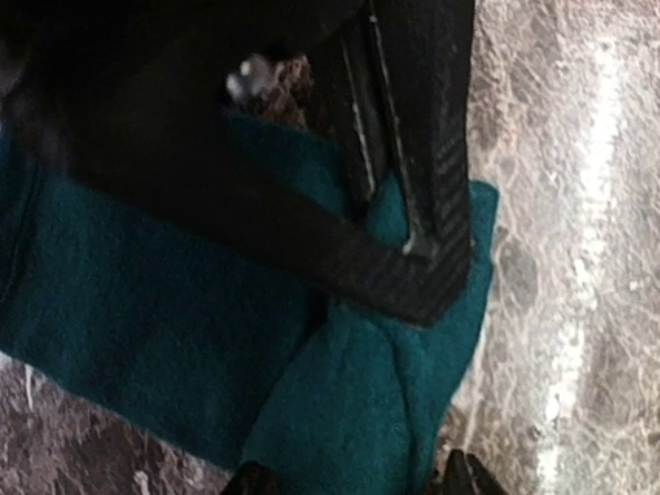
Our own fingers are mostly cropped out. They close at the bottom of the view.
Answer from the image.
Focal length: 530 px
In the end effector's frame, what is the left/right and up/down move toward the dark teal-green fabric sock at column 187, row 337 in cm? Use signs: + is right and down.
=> [-4.1, -0.5]
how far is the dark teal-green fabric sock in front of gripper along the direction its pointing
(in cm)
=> 3.5
